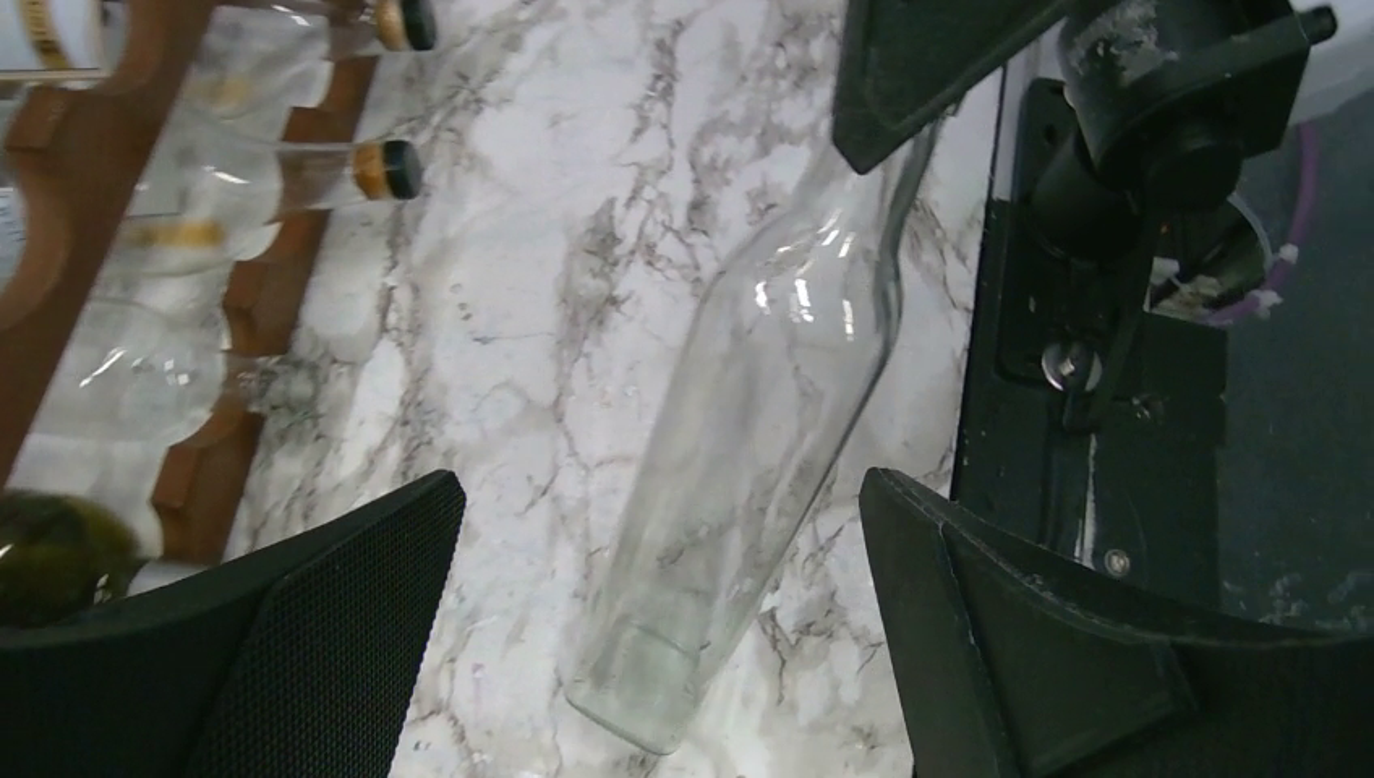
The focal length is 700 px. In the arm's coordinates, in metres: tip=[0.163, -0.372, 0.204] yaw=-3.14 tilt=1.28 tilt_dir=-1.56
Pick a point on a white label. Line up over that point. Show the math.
White label: pixel (49, 39)
Going straight down, the gripper lands at: (686, 602)
Gap right in the picture ≈ -0.317 m
Gap up in the picture ≈ 0.266 m
Picture right, in the arm's axes = (cos(yaw), sin(yaw)) = (cos(-3.14), sin(-3.14)) = (-1.000, -0.002)
Picture up, in the arm's axes = (-sin(yaw), cos(yaw)) = (0.002, -1.000)
Move = gap right × picture right + gap up × picture up = -0.317 × (-1.000, -0.002) + 0.266 × (0.002, -1.000) = (0.318, -0.265) m
Goal = tip + move = (0.163, -0.372) + (0.318, -0.265) = (0.481, -0.637) m
Distance to move = √(0.318² + (-0.265)²) = 0.414 m
Lined up already (within 0.02 m)? 0.414 ≥ 0.02, so no
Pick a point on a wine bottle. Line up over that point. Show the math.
Wine bottle: pixel (73, 566)
Going straight down, the gripper lands at: (686, 602)
Gap right in the picture ≈ -0.239 m
Gap up in the picture ≈ 0.008 m
Picture right, in the arm's axes = (cos(yaw), sin(yaw)) = (cos(-3.14), sin(-3.14)) = (-1.000, -0.002)
Picture up, in the arm's axes = (-sin(yaw), cos(yaw)) = (0.002, -1.000)
Move = gap right × picture right + gap up × picture up = -0.239 × (-1.000, -0.002) + 0.008 × (0.002, -1.000) = (0.239, -0.008) m
Goal = tip + move = (0.163, -0.372) + (0.239, -0.008) = (0.402, -0.380) m
Distance to move = √(0.239² + (-0.008)²) = 0.239 m
Lined up already (within 0.02 m)? 0.239 ≥ 0.02, so no
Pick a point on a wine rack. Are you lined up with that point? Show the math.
Wine rack: pixel (83, 133)
Going straight down, the gripper lands at: (686, 602)
Gap right in the picture ≈ -0.204 m
Gap up in the picture ≈ 0.139 m
Picture right, in the arm's axes = (cos(yaw), sin(yaw)) = (cos(-3.14), sin(-3.14)) = (-1.000, -0.002)
Picture up, in the arm's axes = (-sin(yaw), cos(yaw)) = (0.002, -1.000)
Move = gap right × picture right + gap up × picture up = -0.204 × (-1.000, -0.002) + 0.139 × (0.002, -1.000) = (0.204, -0.139) m
Goal = tip + move = (0.163, -0.372) + (0.204, -0.139) = (0.367, -0.511) m
Distance to move = √(0.204² + (-0.139)²) = 0.247 m
Lined up (within 0.02 m)? 0.247 ≥ 0.02, so no
